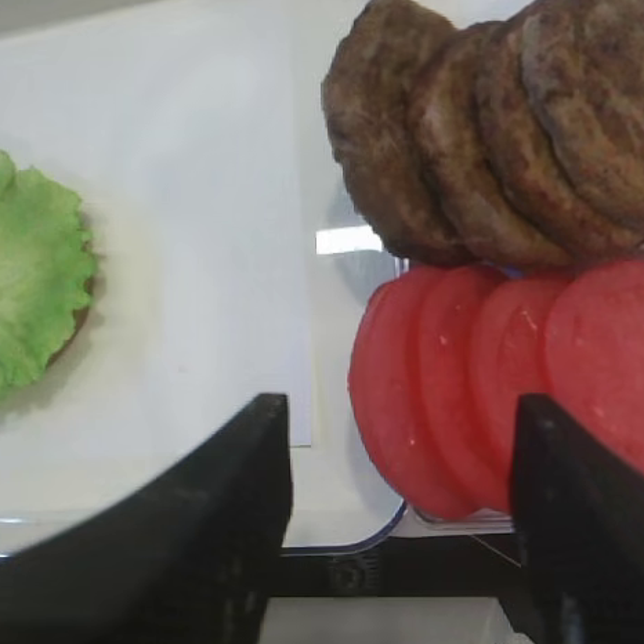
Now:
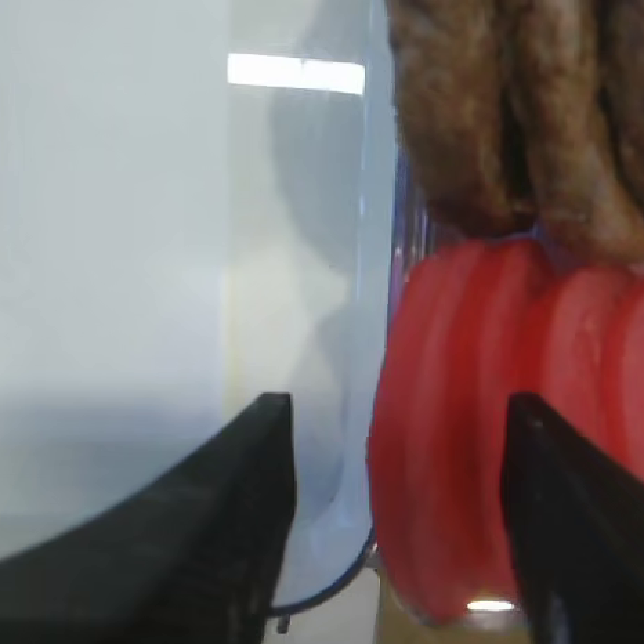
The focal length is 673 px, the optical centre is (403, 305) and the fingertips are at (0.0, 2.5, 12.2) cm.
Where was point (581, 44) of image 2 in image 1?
[454, 137]
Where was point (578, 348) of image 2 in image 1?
[515, 333]
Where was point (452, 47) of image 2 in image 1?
[363, 153]
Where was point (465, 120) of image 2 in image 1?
[383, 191]
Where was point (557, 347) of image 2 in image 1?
[492, 332]
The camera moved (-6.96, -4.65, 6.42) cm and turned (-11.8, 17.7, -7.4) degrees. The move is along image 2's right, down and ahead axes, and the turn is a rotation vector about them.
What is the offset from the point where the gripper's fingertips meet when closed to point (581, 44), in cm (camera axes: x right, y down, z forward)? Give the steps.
Match in image 1: (454, 137)
Lens distortion: small
Without the rotation = (454, 137) rotated by (11.8, -17.7, 7.4) degrees = (272, -32)
Shift in x = 272 - 581 = -309 px
Pixels from centre = 272 - 403 = -131 px
Depth = (focal length * move right - pixels from centre * move ahead) / shift = (673 * (-6.96) - (-131) * 6.42) / (-309) = (-4684.08 - (-841.02)) / (-309) = -3843.06 / (-309) = 12.4 cm
Right of the camera = (x - centre x) * depth / focal length = (581 - 403) * 12.4 / 673 = 3.3 cm
Down from the camera = (y - centre y) * depth / focal length = (44 - 305) * 12.4 / 673 = -4.8 cm
Offset = (right, down, depth) - fingertips = (3.3, -4.8, 12.4) - (0.0, 2.5, 12.2) = (3.3, -7.3, 0.2) cm
Is that point where the fingertips would close? no
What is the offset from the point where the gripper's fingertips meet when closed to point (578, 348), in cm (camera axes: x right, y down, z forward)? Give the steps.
Match in image 1: (515, 333)
Lens distortion: small
Without the rotation = (515, 333) rotated by (11.8, -17.7, 7.4) degrees = (310, 194)
Shift in x = 310 - 578 = -268 px
Pixels from centre = 310 - 403 = -93 px
Depth = (focal length * move right - pixels from centre * move ahead) / shift = (673 * (-6.96) - (-93) * 6.42) / (-268) = (-4684.08 - (-597.06)) / (-268) = -4087.02 / (-268) = 15.3 cm
Right of the camera = (x - centre x) * depth / focal length = (578 - 403) * 15.3 / 673 = 4.0 cm
Down from the camera = (y - centre y) * depth / focal length = (348 - 305) * 15.3 / 673 = 1.0 cm
Offset = (right, down, depth) - fingertips = (4.0, 1.0, 15.3) - (0.0, 2.5, 12.2) = (4.0, -1.5, 3.1) cm
Is that point where the fingertips would close? no
